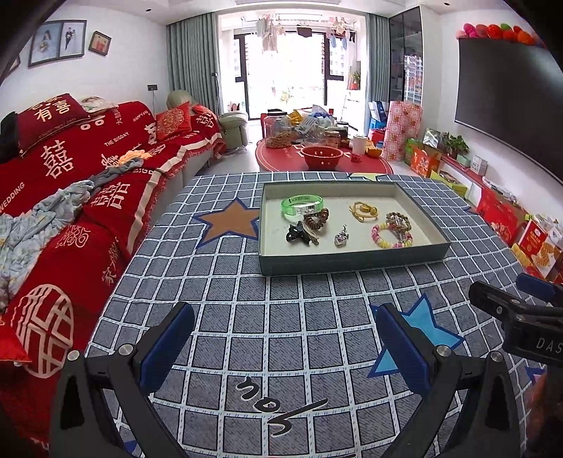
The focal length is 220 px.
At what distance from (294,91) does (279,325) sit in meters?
4.823

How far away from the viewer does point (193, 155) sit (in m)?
1.488

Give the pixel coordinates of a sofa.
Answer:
[94,144]

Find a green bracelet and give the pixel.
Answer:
[303, 206]

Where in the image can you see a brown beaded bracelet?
[317, 219]

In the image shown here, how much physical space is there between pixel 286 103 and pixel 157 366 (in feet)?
16.096

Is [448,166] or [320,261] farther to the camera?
[448,166]

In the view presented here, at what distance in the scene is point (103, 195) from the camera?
0.762 meters

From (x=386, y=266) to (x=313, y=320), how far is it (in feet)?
0.439

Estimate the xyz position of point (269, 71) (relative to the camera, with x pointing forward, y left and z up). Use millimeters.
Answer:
(3474, 303, 3496)

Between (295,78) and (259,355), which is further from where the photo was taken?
(295,78)

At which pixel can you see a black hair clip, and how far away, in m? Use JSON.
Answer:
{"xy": [294, 234], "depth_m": 0.316}

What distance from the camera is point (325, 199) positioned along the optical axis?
419 mm

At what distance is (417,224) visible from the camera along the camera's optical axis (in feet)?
1.159

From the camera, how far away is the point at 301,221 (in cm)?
36.0

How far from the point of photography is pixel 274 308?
23.7cm

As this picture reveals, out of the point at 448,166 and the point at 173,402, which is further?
the point at 448,166

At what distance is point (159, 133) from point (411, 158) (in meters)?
2.768

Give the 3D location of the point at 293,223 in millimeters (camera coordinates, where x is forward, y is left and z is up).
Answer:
(359, -16, 29)

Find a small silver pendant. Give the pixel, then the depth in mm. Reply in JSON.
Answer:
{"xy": [340, 239], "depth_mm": 316}

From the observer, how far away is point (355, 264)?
10.63 inches

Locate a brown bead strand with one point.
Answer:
(398, 220)

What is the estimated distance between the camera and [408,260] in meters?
0.273
